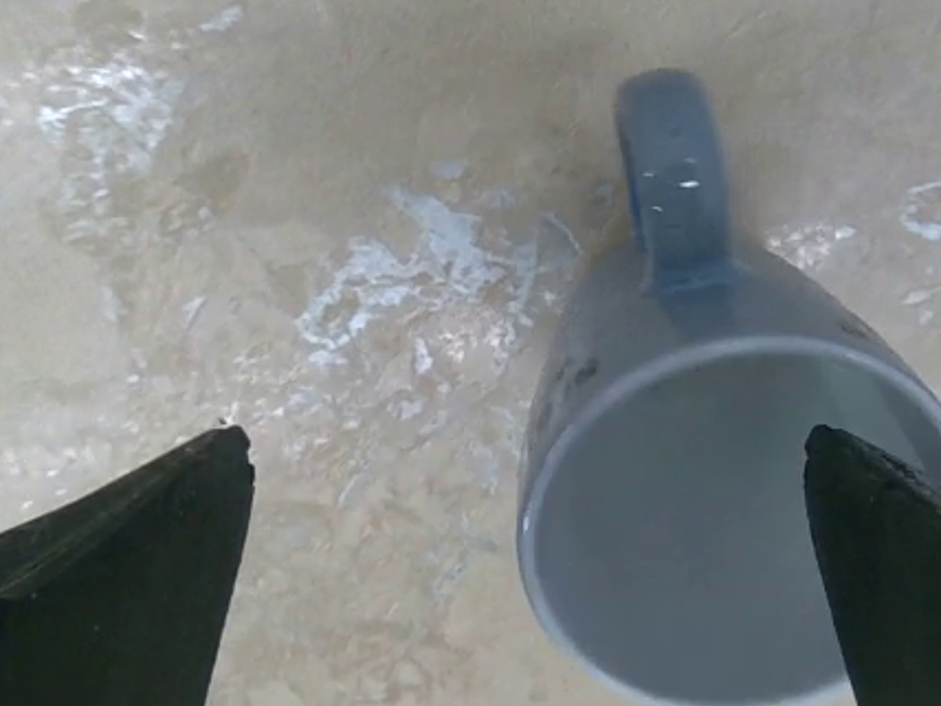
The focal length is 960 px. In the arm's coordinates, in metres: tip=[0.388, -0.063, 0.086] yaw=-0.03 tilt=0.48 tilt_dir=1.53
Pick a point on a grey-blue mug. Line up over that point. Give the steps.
Grey-blue mug: at (739, 517)
Where the gripper would land: (522, 500)
Offset right in the image ≈ 0.035 m
Offset up in the image ≈ -0.004 m
Image right, in the arm's axes = (cos(yaw), sin(yaw)) = (cos(-0.03), sin(-0.03)) = (1.000, -0.030)
Image up, in the arm's axes = (-sin(yaw), cos(yaw)) = (0.030, 1.000)
Move = offset right * image right + offset up * image up = 0.035 * (1.000, -0.030) + (-0.004) * (0.030, 1.000) = (0.035, -0.005) m
Goal = tip + move = (0.388, -0.063) + (0.035, -0.005) = (0.423, -0.068) m
Length of the move = sqrt(0.035^2 + (-0.005)^2) = 0.035 m
Already lined up (within 0.02 m)? 0.035 >= 0.02, so no
